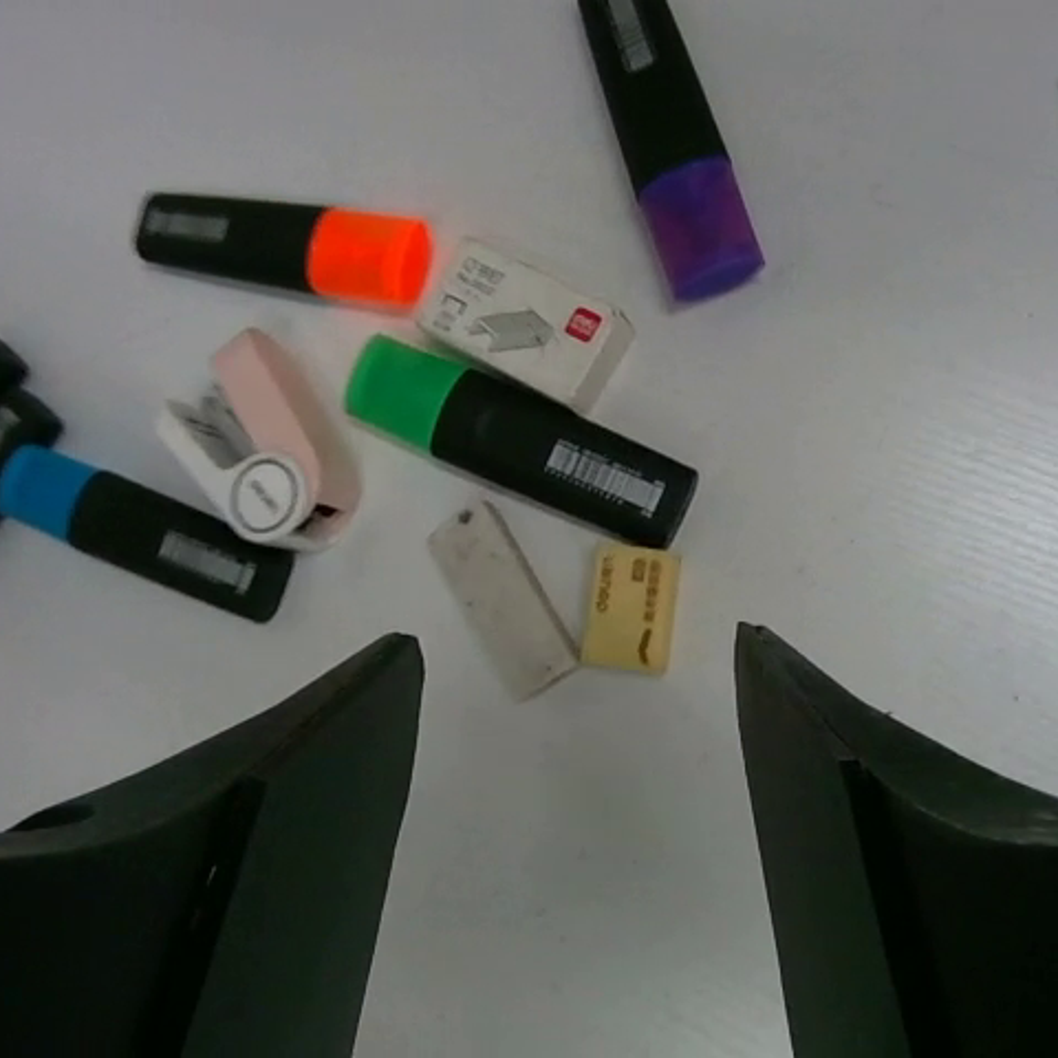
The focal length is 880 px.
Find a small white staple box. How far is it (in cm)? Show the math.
Position in the image: (556, 340)
Endpoints: (443, 280), (613, 369)
Size in the image = √((613 - 443)² + (369 - 280)²) = 192 px
Actual size ≈ 5.5 cm
Depth = focal length · actual size / size in the image = 880 · 5.5 / 192 = 25.2 cm
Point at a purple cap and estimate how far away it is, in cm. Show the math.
Position in the image: (695, 208)
Endpoints: (679, 168), (724, 291)
Size in the image = √((724 - 679)² + (291 - 168)²) = 131 px
Actual size ≈ 3.4 cm
Depth = focal length · actual size / size in the image = 880 · 3.4 / 131 = 22.8 cm
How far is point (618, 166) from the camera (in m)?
0.255
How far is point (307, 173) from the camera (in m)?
0.282
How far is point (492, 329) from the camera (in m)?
0.242
